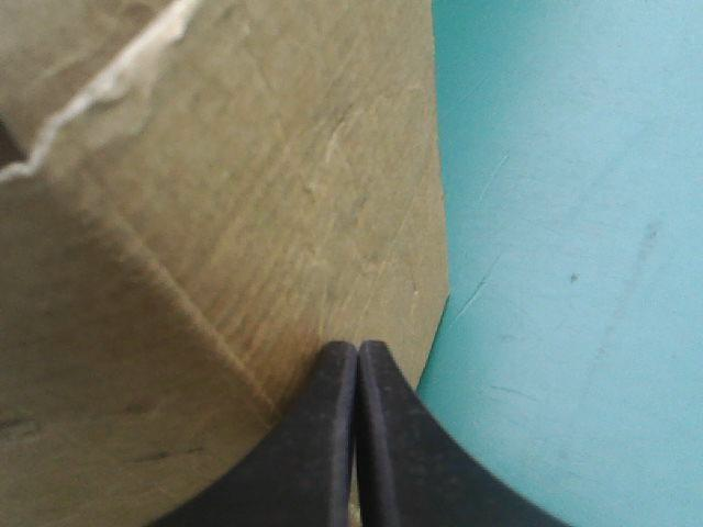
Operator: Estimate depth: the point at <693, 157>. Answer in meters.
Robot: 0.239 m
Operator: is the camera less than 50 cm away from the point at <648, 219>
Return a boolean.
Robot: true
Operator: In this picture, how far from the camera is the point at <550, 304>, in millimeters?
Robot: 229 mm
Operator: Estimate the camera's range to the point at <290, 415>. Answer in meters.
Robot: 0.087 m
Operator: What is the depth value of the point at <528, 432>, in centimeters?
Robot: 21.1 cm
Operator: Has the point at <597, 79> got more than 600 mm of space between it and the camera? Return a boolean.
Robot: false
